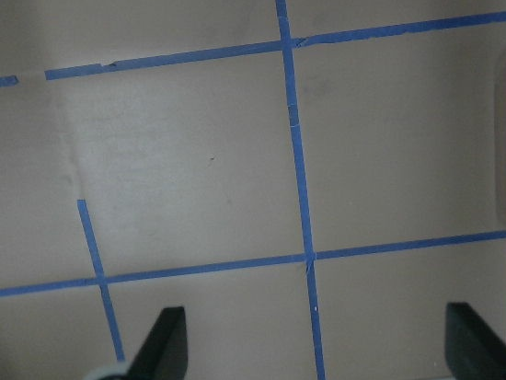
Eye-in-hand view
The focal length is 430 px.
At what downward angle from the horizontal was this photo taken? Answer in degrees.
70 degrees
